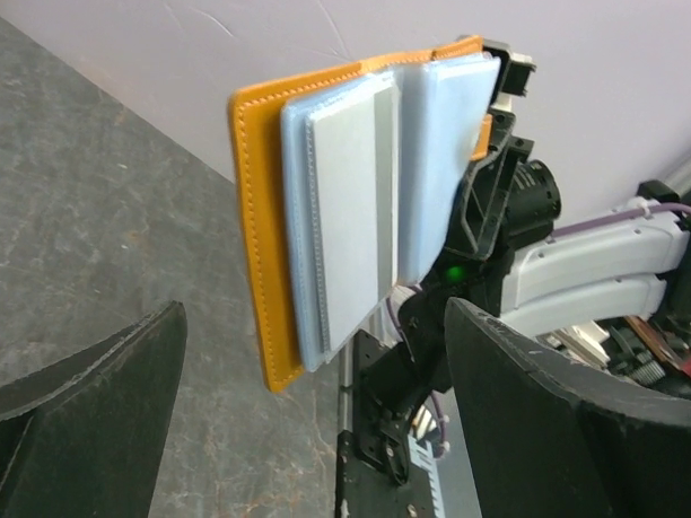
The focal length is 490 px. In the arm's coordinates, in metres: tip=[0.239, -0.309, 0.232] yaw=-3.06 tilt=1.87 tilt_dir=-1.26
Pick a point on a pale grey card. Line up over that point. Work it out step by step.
Pale grey card: at (347, 213)
Going straight down, the gripper lands at: (267, 363)
Error right in the image ≈ -0.002 m
Error up in the image ≈ 0.028 m
Image right, in the arm's axes = (cos(yaw), sin(yaw)) = (cos(-3.06), sin(-3.06)) = (-0.997, -0.082)
Image up, in the arm's axes = (-sin(yaw), cos(yaw)) = (0.082, -0.997)
Move = error right · image right + error up · image up = -0.002 · (-0.997, -0.082) + 0.028 · (0.082, -0.997) = (0.004, -0.028) m
Goal = tip + move = (0.239, -0.309) + (0.004, -0.028) = (0.243, -0.337) m
Length of the move = √(0.004² + (-0.028)²) = 0.028 m
Already lined up (within 0.02 m)? 0.028 ≥ 0.02, so no
